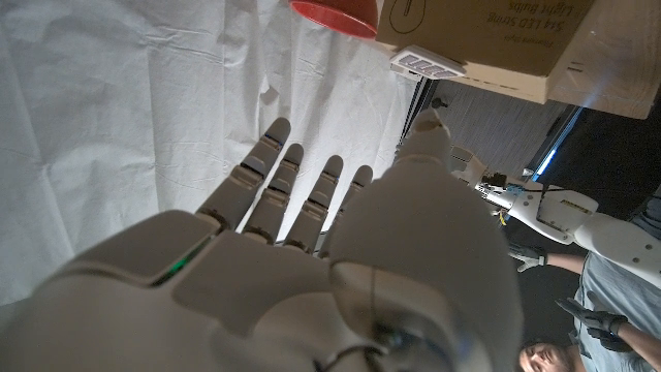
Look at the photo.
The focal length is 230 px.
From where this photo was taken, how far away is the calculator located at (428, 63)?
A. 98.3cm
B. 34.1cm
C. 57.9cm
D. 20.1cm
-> D
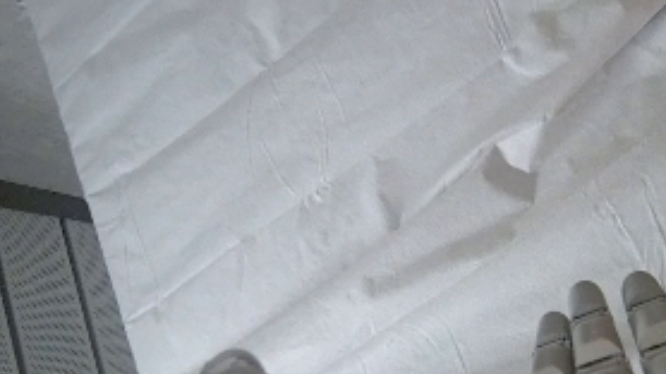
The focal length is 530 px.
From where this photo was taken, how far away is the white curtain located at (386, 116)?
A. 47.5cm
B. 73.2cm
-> B
